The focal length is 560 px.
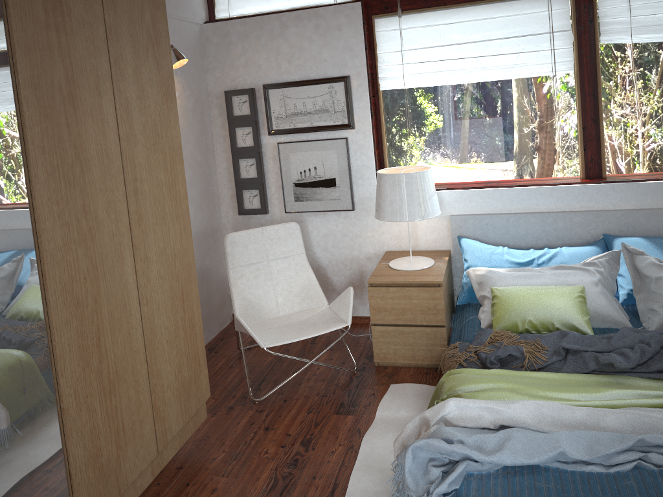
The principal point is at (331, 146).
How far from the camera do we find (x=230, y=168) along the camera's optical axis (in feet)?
13.4

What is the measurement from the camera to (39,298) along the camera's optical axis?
5.72 ft

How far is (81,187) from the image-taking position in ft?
6.34

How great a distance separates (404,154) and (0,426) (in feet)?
9.18

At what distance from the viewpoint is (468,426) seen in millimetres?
2018

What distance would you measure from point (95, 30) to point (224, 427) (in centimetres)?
199

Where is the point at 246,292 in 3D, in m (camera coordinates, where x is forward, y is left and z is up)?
(3.43, 0.52, -0.89)

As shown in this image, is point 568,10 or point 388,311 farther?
point 568,10

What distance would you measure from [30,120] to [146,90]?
25.1 inches

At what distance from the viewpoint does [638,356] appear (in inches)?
89.0

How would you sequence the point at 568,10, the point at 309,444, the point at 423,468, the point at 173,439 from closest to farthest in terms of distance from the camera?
the point at 423,468 → the point at 173,439 → the point at 309,444 → the point at 568,10

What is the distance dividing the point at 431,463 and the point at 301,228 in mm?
2247

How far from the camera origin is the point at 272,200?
4033mm

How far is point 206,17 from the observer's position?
4125 millimetres

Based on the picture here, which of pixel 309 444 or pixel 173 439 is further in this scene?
pixel 309 444

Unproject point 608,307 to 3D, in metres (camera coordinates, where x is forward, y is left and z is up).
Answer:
(2.85, -1.40, -0.81)

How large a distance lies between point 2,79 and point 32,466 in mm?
1153

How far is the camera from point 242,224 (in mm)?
4117

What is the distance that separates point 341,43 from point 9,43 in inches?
92.7

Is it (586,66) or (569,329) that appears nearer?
(569,329)

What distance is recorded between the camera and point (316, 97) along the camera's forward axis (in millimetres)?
3827

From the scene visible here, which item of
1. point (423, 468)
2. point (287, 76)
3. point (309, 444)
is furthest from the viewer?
point (287, 76)

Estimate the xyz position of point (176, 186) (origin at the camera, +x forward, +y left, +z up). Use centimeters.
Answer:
(251, 69, -18)
